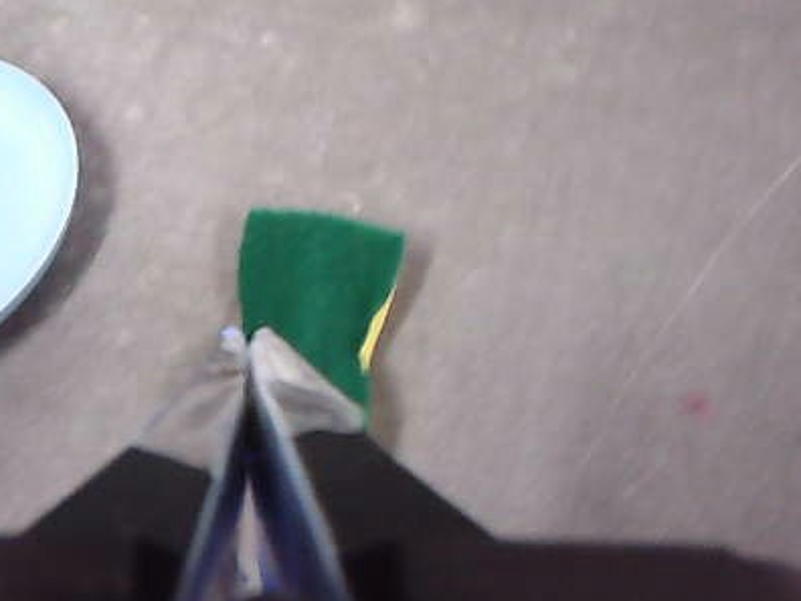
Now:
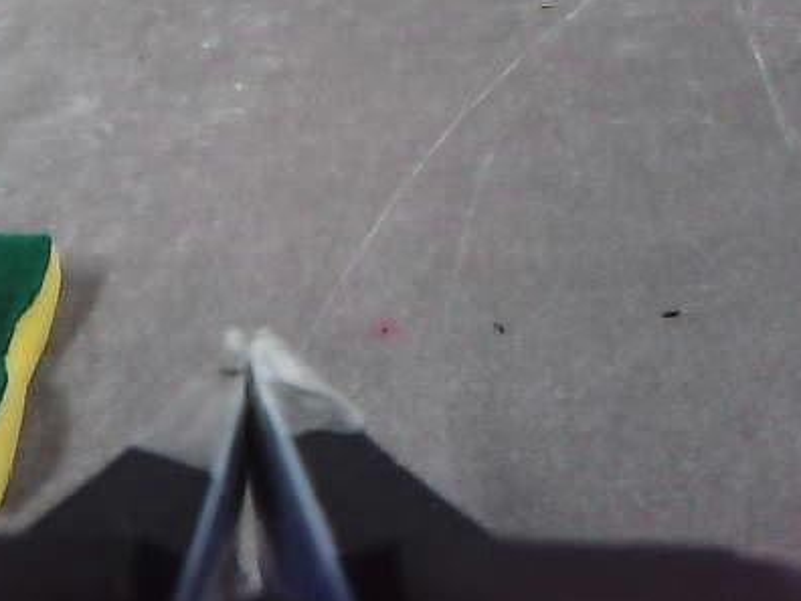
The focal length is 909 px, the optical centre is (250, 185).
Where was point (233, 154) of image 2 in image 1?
[561, 133]
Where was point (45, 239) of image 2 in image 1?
[399, 239]
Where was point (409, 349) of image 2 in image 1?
[718, 433]
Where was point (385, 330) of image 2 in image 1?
[697, 407]
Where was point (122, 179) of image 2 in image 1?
[447, 134]
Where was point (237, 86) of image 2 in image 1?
[569, 34]
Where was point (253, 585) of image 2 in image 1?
moved
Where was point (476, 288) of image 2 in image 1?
[792, 382]
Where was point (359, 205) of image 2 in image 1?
[686, 242]
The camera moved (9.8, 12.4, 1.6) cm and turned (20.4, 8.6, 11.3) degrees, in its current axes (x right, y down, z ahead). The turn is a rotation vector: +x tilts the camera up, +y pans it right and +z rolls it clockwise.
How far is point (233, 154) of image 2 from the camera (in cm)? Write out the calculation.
Match in image 1: (561, 133)
Lens distortion: small
With the camera's turn undone = (561, 133) rotated by (-20.4, -8.6, -11.3) degrees = (438, 411)
Parallax in y = 411 - 154 = 257 px
Pixels from centre = 411 - 185 = 226 px
Depth = (focal length · move down - pixels from centre · move ahead) / parallax = (909 · 12.4 - 226 · 1.6) / 257 = (11271.6 - 361.6) / 257 = 10910 / 257 = 42.5 cm
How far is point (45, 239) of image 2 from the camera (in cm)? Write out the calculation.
Match in image 1: (399, 239)
Lens distortion: small
With the camera's turn undone = (399, 239) rotated by (-20.4, -8.6, -11.3) degrees = (309, 561)
Parallax in y = 561 - 239 = 322 px
Pixels from centre = 561 - 185 = 376 px
Depth = (focal length · move down - pixels from centre · move ahead) / parallax = (909 · 12.4 - 376 · 1.6) / 322 = (11271.6 - 601.6) / 322 = 10670 / 322 = 33.1 cm
